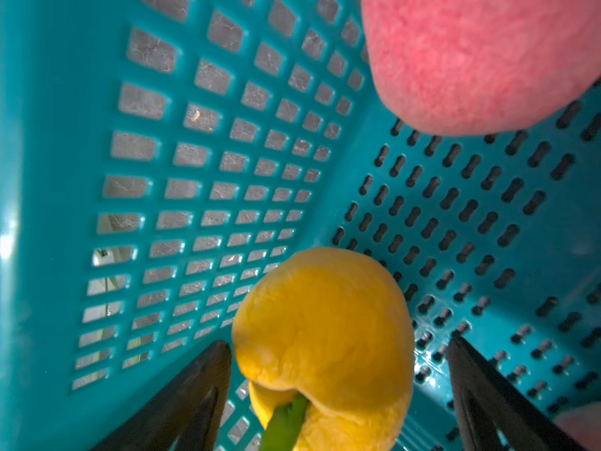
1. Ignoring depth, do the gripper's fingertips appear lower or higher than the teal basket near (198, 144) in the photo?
Lower
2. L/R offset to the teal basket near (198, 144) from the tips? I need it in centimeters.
4.0 cm to the left
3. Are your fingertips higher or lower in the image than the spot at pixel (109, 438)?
Higher
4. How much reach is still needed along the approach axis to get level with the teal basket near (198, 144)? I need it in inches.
About 0.4 in
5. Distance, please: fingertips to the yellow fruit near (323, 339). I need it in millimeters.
About 24 mm
